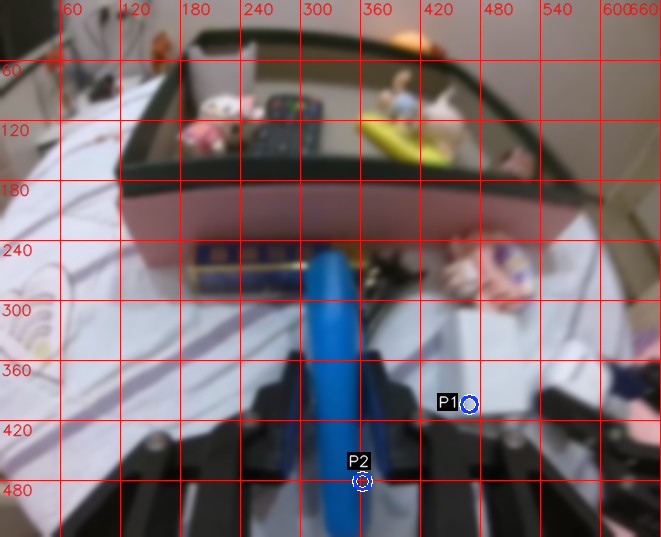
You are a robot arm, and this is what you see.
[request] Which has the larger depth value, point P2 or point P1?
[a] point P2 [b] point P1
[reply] [b]
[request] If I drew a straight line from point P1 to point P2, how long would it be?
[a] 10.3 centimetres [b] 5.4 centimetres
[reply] [b]
